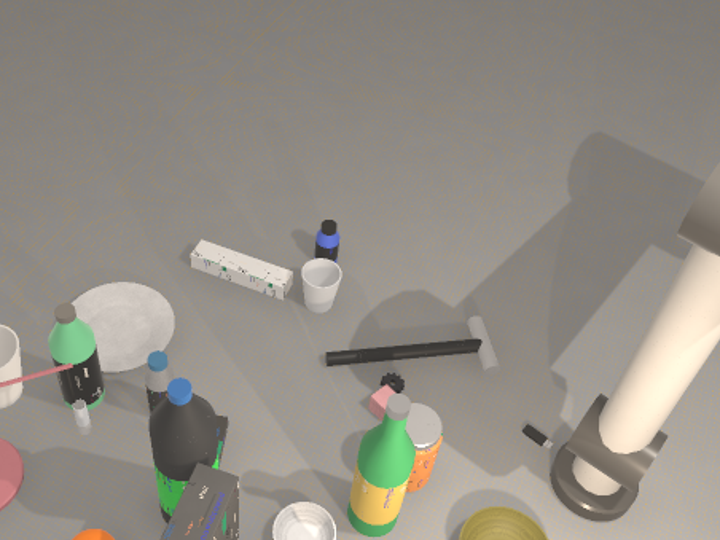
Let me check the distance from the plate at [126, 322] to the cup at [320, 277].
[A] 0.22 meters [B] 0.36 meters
[B] 0.36 meters
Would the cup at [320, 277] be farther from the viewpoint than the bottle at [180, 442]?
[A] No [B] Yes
[B] Yes
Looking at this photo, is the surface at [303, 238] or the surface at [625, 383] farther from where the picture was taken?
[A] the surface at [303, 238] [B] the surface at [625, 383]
[A] the surface at [303, 238]
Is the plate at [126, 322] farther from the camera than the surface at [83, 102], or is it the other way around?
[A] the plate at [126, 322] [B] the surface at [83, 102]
[B] the surface at [83, 102]
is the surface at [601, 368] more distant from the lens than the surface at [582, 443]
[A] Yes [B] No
[A] Yes
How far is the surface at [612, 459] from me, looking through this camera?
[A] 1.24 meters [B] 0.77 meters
[A] 1.24 meters
